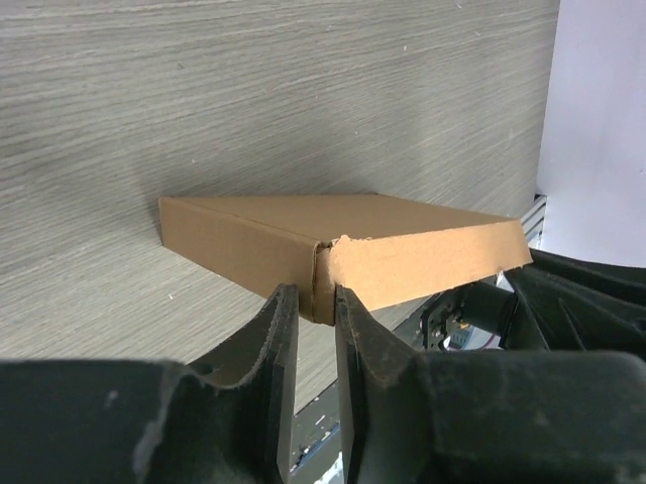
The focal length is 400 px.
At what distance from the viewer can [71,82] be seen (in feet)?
0.599

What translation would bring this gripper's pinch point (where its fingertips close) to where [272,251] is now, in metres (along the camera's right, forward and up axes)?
(-0.017, 0.010, 0.015)

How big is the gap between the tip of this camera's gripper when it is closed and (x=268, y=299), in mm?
30

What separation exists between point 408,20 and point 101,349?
340 mm

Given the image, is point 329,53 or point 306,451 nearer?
point 329,53

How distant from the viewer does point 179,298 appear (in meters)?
0.252

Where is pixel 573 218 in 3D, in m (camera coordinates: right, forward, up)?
(0.449, 0.706, 0.047)

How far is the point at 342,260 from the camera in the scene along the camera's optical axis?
0.482ft

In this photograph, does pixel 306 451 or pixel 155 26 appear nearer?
pixel 155 26

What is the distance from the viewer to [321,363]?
374 mm

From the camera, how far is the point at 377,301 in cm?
16.5

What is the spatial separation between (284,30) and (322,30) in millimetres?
35

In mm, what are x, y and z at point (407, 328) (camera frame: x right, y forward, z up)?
(100, 477, -101)

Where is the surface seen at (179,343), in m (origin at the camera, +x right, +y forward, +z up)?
(-0.095, 0.260, -0.065)

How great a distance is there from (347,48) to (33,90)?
0.207 metres

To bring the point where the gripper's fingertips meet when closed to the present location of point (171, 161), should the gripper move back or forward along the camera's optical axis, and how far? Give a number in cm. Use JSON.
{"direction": "forward", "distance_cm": 7.6}

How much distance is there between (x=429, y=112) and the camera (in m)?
0.393

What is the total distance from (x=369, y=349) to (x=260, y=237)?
0.090 m

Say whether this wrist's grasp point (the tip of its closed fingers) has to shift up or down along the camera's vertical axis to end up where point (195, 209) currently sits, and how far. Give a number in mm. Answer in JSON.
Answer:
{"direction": "up", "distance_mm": 36}

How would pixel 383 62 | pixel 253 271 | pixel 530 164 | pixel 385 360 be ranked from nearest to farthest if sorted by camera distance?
pixel 385 360
pixel 253 271
pixel 383 62
pixel 530 164

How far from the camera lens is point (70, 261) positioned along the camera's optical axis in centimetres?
20.2

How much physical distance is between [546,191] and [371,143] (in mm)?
518

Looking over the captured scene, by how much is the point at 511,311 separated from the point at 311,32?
15.83 inches

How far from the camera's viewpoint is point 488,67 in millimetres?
453

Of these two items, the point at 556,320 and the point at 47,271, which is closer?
the point at 47,271

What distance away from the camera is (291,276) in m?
0.152

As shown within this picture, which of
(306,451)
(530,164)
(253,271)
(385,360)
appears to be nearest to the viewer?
(385,360)
